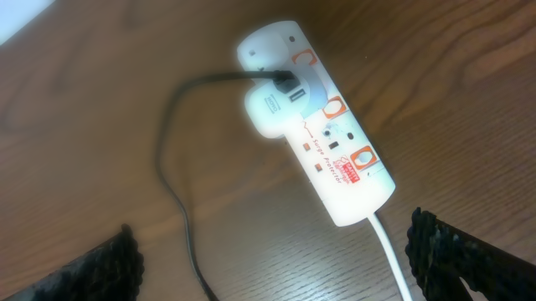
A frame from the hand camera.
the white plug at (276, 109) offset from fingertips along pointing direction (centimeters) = 14.9
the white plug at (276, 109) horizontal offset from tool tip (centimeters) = right by 0.8
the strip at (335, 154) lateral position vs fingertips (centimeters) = right by 6.3
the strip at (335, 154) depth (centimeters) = 24.9
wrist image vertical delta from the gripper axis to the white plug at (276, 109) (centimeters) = up by 0.6
